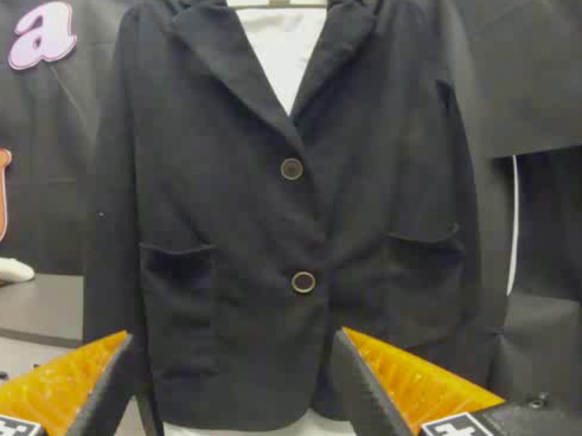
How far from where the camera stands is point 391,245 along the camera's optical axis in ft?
1.30

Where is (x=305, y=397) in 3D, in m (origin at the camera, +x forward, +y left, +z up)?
(0.374, -0.022, -0.225)

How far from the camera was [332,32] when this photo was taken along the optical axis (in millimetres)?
391

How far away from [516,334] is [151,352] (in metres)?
0.93

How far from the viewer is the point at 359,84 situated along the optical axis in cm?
40.5

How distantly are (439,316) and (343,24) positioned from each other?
401 millimetres

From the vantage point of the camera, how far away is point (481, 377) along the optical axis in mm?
903

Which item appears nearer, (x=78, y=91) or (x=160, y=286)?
(x=160, y=286)

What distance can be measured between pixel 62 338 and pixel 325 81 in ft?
1.49

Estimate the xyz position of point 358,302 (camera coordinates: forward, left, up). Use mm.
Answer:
(392, -73, -103)

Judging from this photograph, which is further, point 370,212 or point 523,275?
point 523,275

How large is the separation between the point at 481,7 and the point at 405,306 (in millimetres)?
902

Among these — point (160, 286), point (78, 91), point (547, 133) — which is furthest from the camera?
point (78, 91)

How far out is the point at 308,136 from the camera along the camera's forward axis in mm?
396

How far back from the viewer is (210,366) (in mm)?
368

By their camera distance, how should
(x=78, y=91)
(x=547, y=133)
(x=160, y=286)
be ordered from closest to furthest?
(x=160, y=286)
(x=547, y=133)
(x=78, y=91)

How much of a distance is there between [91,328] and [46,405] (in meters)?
0.32

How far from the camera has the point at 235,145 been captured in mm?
383

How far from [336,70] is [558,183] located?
2.265 feet

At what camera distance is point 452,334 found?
0.40 m

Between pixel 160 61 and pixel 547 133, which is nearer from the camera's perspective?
pixel 160 61

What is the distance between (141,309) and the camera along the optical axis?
0.37m

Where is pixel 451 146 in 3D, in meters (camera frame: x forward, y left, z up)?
(0.419, -0.193, 0.093)
